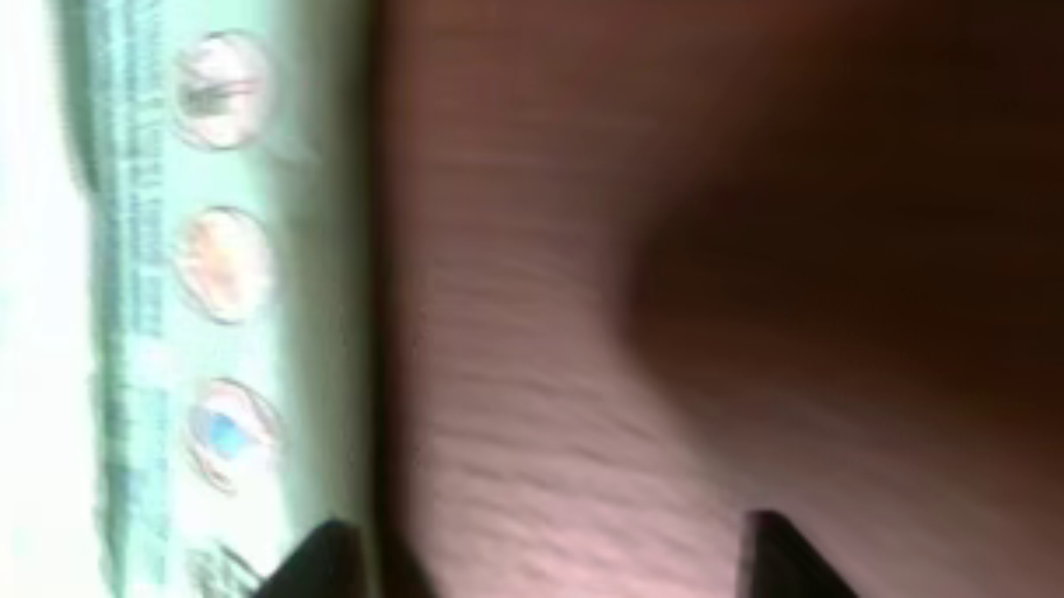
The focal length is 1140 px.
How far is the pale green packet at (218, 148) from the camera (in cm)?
12.7
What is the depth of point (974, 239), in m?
0.120
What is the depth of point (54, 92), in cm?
13.0
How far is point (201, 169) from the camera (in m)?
0.126
